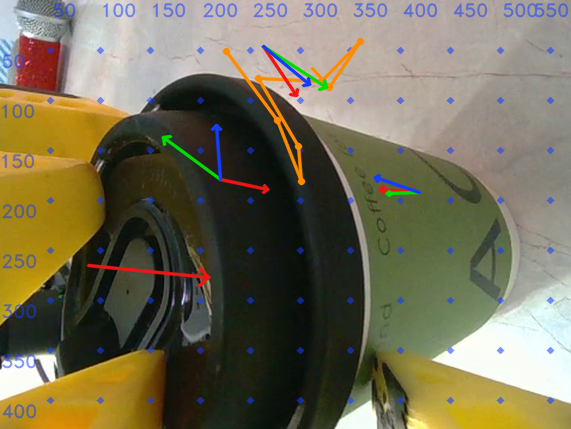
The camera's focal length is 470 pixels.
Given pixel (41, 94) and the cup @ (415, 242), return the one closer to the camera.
The cup @ (415, 242).
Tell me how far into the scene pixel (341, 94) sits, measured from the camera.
Approximately 21.2 centimetres.
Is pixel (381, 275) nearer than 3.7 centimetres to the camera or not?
No.
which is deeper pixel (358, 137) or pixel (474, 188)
Pixel (474, 188).
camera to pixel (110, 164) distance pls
Approximately 10.8 centimetres.
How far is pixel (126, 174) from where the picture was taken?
Approximately 10.5 centimetres.
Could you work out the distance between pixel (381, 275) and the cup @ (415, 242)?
Approximately 1.7 centimetres.
